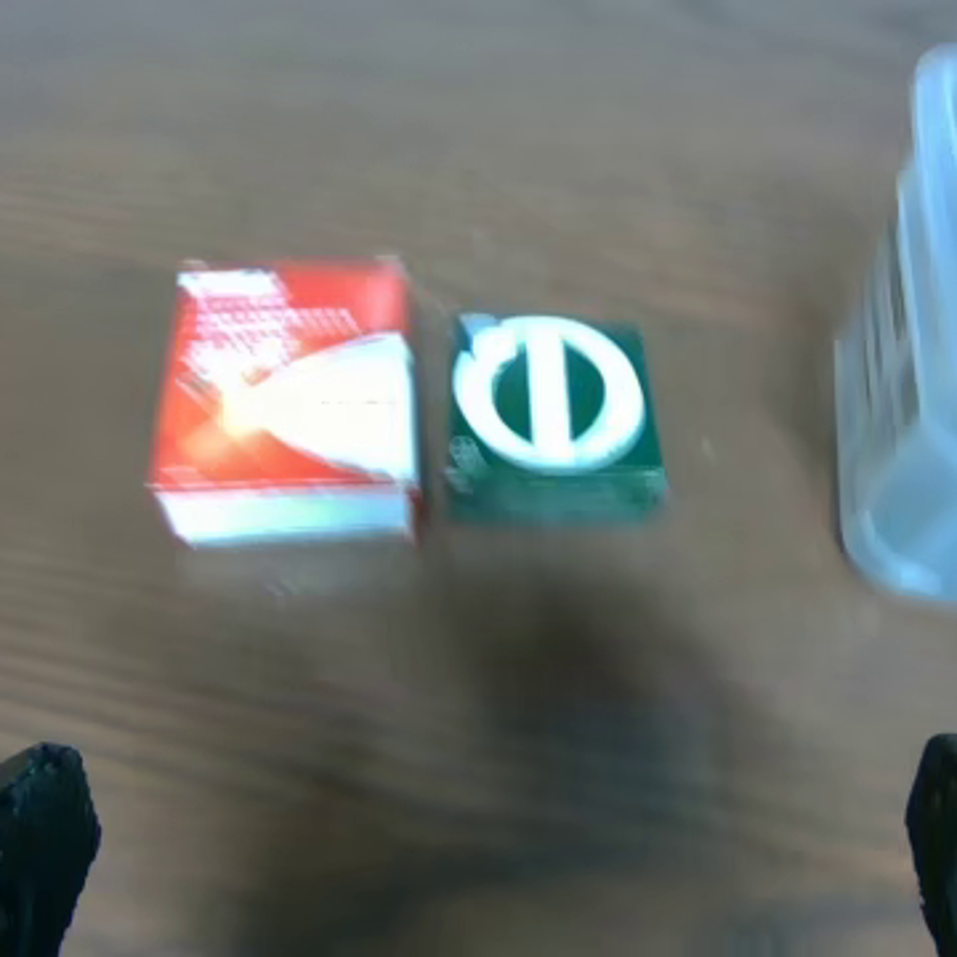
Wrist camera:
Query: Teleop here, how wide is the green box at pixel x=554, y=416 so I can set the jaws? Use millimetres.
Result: ~60 millimetres
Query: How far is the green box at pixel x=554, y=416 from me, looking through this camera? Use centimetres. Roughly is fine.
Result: ~25 centimetres
